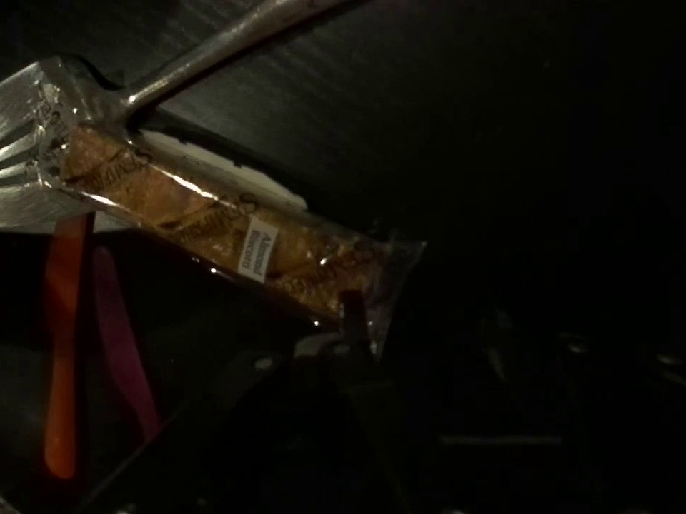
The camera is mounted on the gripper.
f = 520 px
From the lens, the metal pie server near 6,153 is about 20.9 cm away.
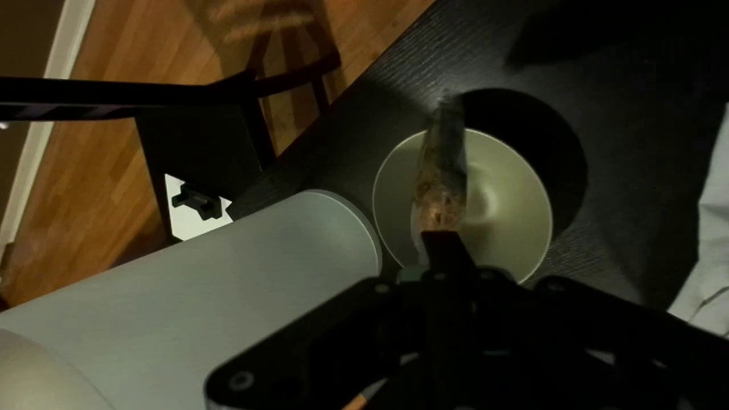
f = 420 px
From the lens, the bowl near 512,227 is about 40.1 cm away.
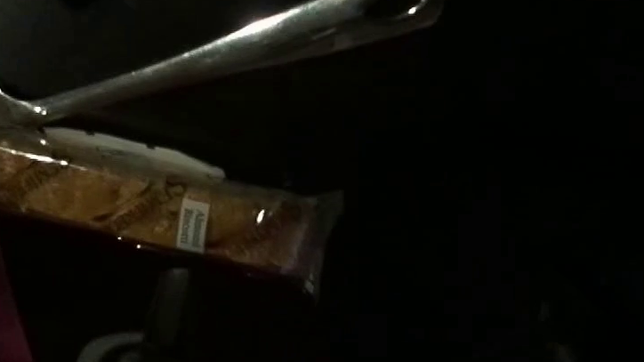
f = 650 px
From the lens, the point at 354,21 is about 21.4 cm away.
